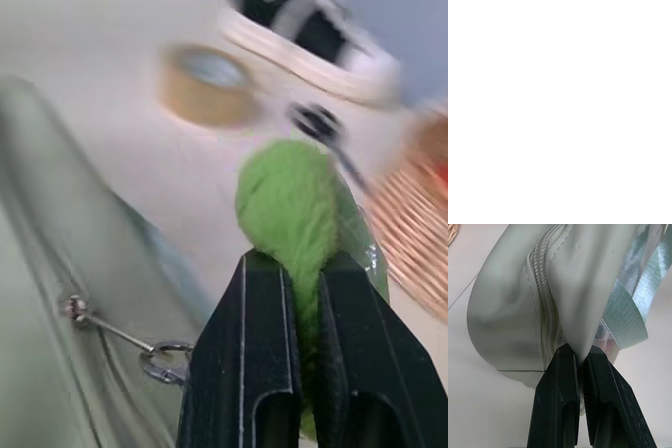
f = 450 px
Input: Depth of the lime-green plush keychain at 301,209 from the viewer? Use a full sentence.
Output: The distance from the camera to the lime-green plush keychain at 301,209 comes out to 8.1 centimeters.
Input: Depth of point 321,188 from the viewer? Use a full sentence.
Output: The distance from the camera to point 321,188 comes out to 8.5 centimeters.
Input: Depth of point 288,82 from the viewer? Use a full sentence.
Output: The distance from the camera to point 288,82 comes out to 60.4 centimeters.
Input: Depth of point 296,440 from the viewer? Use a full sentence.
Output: The distance from the camera to point 296,440 comes out to 6.2 centimeters.
